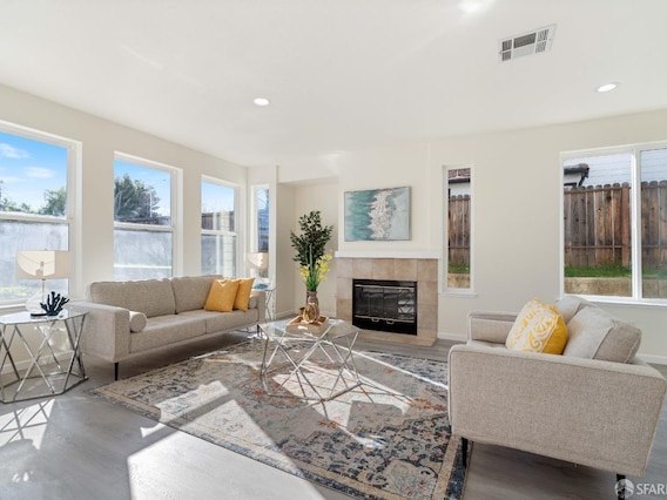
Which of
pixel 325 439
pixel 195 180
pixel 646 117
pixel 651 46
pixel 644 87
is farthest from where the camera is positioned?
pixel 195 180

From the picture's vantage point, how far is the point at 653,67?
3036mm

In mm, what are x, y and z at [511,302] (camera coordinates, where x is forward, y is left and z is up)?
(4550, -2231, -660)

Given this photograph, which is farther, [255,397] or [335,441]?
[255,397]

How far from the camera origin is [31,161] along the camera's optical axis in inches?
137

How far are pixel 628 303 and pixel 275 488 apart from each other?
14.2ft

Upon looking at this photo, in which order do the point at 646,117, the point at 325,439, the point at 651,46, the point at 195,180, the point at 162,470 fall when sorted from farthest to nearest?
1. the point at 195,180
2. the point at 646,117
3. the point at 651,46
4. the point at 325,439
5. the point at 162,470

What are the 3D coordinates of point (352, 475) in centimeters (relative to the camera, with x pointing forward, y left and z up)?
(185, -10, -118)

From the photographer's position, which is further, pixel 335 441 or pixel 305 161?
pixel 305 161

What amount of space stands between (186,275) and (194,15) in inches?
142

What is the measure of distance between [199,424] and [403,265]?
3.52 m

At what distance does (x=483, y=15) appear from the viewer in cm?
234

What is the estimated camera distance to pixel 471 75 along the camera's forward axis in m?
3.13

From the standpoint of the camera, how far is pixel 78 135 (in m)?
3.74

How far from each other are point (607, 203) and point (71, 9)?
5465mm

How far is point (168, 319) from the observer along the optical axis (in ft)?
12.3

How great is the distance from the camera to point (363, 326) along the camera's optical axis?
5451 mm

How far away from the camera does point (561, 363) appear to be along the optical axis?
5.64 feet

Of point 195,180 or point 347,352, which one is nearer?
point 347,352

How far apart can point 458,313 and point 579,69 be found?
2987 millimetres

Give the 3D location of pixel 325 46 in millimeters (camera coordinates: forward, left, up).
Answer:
(2627, 61, 1515)

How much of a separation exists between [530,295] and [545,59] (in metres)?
2.71

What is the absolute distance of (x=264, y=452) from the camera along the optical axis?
6.67 feet
